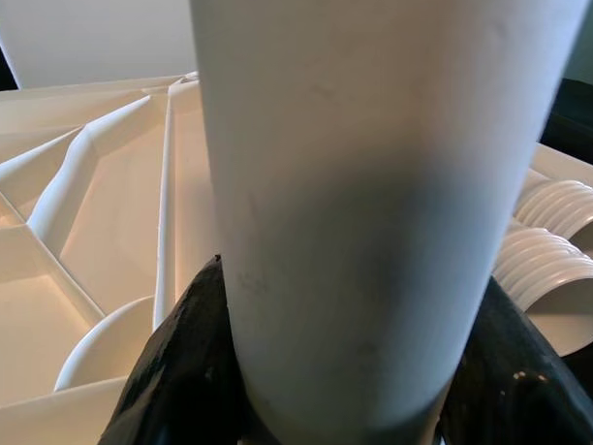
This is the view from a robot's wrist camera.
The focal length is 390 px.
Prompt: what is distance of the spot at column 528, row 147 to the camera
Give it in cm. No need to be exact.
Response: about 6 centimeters

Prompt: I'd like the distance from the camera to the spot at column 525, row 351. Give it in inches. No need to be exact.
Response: about 2 inches

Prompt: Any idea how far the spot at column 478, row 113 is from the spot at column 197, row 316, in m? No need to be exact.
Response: about 0.05 meters

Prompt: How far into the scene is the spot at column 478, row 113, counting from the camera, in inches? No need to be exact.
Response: about 2 inches

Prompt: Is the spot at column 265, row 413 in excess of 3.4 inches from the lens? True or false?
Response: false

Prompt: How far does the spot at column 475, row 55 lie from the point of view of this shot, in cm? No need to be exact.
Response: about 5 centimeters

